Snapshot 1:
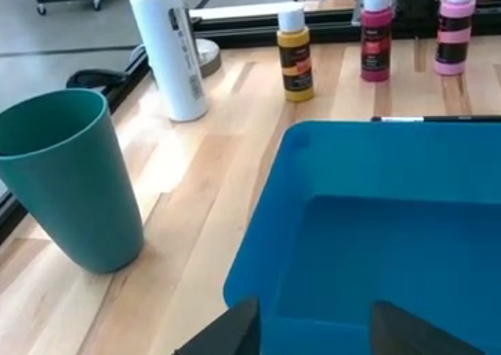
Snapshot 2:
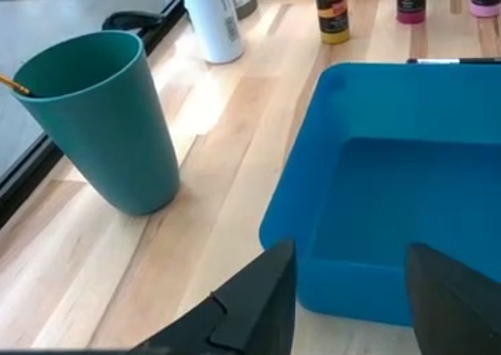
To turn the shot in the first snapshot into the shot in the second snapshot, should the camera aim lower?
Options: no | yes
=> yes
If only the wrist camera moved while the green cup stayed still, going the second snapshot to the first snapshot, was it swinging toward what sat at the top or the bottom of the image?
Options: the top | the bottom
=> the top
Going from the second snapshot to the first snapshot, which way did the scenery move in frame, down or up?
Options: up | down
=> down
